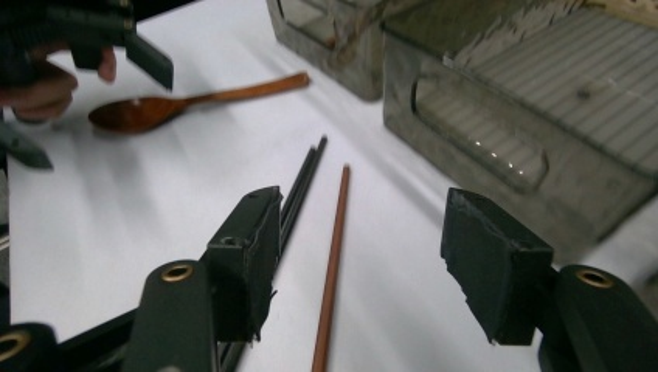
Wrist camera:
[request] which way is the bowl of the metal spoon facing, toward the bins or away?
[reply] away, but the spoon looks wooden
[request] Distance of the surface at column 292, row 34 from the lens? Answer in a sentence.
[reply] The camera sees the surface at column 292, row 34 at a depth of 30.8 cm.
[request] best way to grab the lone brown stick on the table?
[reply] pinch across its thin width, near the middle
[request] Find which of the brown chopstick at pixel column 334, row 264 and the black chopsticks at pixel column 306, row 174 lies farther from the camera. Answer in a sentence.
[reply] Depth comparison of the brown chopstick at pixel column 334, row 264 and the black chopsticks at pixel column 306, row 174: the farther is the black chopsticks.
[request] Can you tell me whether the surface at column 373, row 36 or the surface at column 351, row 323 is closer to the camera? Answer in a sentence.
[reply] Between the surface at column 373, row 36 and the surface at column 351, row 323, the lens is nearest to the surface at column 351, row 323.
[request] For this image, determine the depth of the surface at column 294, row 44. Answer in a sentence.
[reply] The distance between the lens and the surface at column 294, row 44 is 31.7 cm.
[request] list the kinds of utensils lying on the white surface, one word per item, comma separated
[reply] spoon,chopsticks
